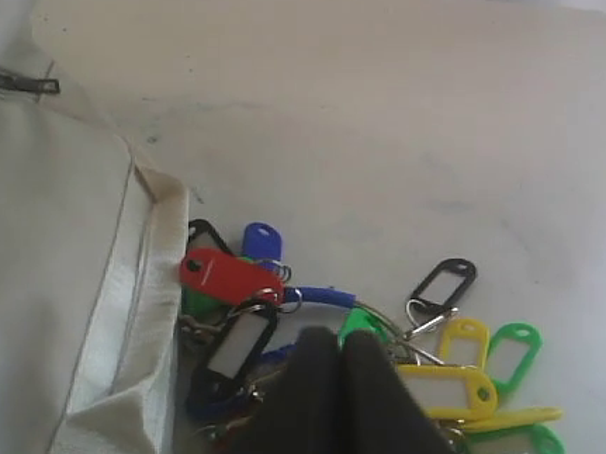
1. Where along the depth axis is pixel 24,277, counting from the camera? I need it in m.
Approx. 0.27 metres.
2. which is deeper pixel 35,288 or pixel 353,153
Pixel 353,153.
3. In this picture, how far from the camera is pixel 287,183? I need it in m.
Approx. 0.42 metres.
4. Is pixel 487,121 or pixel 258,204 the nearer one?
Pixel 258,204.
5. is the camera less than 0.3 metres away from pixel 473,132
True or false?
False.
